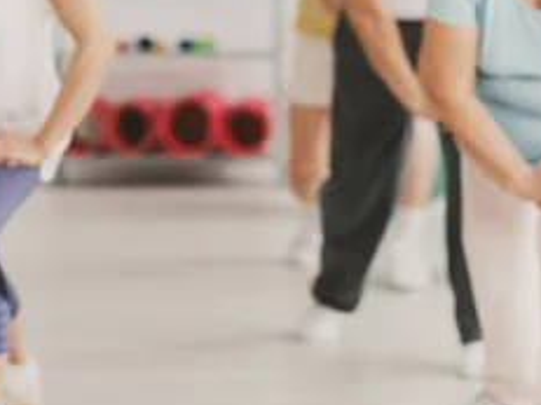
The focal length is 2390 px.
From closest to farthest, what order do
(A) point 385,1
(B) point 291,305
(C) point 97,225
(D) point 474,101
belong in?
(D) point 474,101 < (A) point 385,1 < (B) point 291,305 < (C) point 97,225

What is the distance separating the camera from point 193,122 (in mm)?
9470

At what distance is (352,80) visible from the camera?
5849 mm

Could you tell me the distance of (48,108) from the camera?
4.62 metres

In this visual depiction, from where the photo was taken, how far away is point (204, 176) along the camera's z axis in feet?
32.4

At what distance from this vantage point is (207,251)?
7854 mm

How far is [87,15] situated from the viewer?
4602mm

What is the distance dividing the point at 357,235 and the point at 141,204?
3274 millimetres

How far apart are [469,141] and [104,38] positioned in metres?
0.73

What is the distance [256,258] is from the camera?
25.2 feet

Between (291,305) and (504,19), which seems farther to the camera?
(291,305)

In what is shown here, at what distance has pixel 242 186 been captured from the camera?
31.8ft

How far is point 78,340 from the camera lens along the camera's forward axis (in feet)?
20.3

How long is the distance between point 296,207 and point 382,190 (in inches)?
124

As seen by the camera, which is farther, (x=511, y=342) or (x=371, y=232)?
(x=371, y=232)

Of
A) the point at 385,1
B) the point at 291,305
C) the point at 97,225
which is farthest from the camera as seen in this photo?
the point at 97,225

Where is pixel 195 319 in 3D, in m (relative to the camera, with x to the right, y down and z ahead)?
(-0.20, 0.32, 6.52)

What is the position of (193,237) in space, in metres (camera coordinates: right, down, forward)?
(-0.26, 0.12, 8.19)

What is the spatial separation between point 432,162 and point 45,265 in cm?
125

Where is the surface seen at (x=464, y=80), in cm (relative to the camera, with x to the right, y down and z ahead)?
(37, -23, 450)

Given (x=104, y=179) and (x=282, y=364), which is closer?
(x=282, y=364)

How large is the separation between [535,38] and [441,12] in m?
0.19

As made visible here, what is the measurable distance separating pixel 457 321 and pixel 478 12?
4.42 ft
